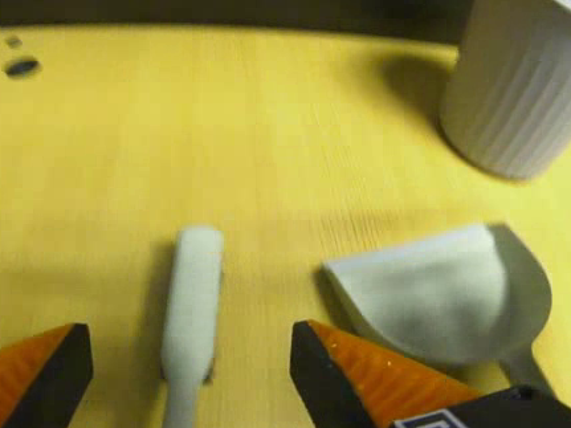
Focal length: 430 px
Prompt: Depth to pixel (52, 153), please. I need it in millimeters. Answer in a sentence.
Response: Pixel (52, 153) is at a depth of 401 mm.

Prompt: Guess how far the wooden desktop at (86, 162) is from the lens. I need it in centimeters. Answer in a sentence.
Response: The camera sees the wooden desktop at (86, 162) at a depth of 40.2 cm.

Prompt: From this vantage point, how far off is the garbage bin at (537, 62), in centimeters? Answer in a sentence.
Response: In camera coordinates, the garbage bin at (537, 62) has a depth of 35.2 cm.

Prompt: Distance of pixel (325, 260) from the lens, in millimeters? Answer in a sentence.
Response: Relative to the camera, pixel (325, 260) sits at a depth of 382 mm.

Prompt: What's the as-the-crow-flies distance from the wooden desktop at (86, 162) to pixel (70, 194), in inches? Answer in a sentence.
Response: distance from the wooden desktop at (86, 162) to pixel (70, 194) is roughly 1.9 in

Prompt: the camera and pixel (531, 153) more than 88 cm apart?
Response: nope

